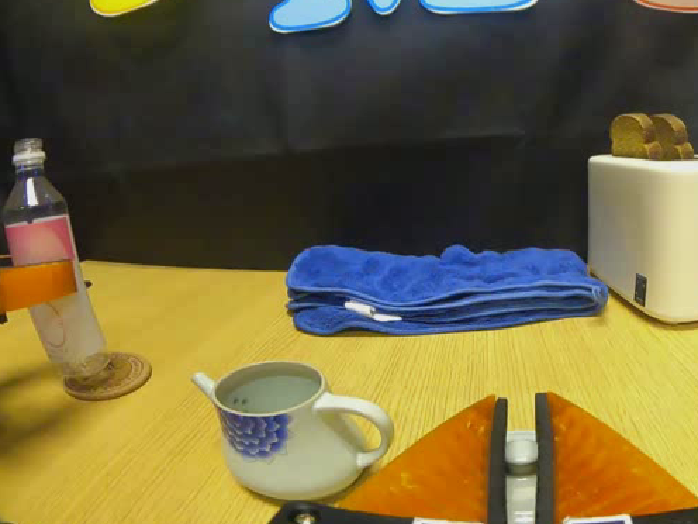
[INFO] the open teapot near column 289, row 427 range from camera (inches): 7.7
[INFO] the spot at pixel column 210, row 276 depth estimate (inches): 27.1
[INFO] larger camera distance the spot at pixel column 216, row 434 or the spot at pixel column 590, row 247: spot at pixel column 590, row 247
